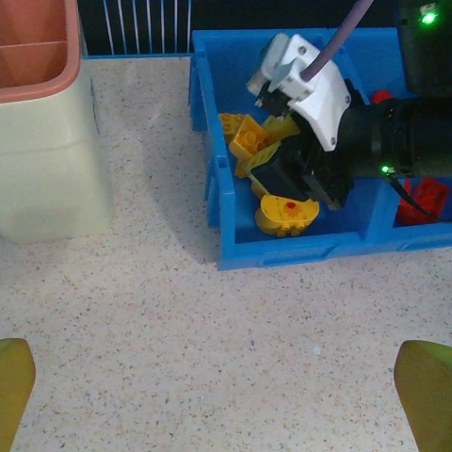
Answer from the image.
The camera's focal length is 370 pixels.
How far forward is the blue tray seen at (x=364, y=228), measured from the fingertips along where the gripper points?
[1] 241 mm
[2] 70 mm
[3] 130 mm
[1]
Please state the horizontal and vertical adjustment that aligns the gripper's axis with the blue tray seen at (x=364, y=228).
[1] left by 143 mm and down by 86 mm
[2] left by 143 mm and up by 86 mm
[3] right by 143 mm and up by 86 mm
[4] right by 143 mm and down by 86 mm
[4]
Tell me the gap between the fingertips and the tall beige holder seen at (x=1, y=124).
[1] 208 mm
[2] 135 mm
[1]
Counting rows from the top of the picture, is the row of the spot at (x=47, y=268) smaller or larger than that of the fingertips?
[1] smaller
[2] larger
[1]
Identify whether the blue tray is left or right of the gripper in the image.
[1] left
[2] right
[2]
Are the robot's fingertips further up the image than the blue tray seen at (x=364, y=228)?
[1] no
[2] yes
[1]
